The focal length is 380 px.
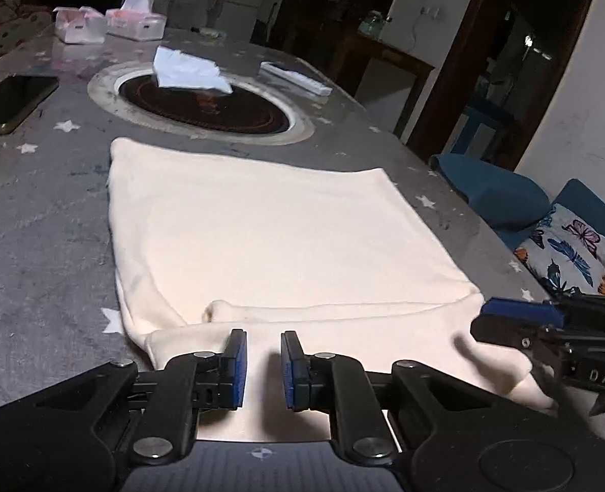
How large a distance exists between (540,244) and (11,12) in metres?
4.355

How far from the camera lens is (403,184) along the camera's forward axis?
46.6 cm

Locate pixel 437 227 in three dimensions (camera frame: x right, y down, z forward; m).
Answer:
(0.150, -0.020, 0.403)

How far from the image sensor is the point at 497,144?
3175mm

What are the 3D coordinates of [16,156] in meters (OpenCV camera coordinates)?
(-0.234, -0.075, 0.240)

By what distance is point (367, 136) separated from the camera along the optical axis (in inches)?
22.78

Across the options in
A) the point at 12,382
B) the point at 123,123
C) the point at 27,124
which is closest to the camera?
the point at 12,382

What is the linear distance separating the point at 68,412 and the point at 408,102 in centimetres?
286.4

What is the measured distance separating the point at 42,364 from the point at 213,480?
0.134m

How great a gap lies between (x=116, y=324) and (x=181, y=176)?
0.477ft

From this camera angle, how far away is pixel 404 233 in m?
0.343

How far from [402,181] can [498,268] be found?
0.166m

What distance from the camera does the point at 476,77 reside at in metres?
2.325

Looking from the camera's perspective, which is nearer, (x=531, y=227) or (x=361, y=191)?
(x=361, y=191)

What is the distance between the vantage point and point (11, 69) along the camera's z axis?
380 mm

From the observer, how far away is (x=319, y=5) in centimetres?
363.9

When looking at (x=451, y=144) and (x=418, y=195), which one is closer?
(x=418, y=195)

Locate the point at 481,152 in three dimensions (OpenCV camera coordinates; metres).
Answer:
(1.712, -0.869, 3.217)

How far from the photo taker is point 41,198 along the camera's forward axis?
0.216 meters

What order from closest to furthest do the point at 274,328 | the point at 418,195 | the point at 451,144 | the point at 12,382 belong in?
the point at 12,382 → the point at 274,328 → the point at 418,195 → the point at 451,144

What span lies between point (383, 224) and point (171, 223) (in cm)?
19.3

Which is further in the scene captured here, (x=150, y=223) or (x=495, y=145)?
(x=495, y=145)

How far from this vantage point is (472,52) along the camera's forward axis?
2.161m
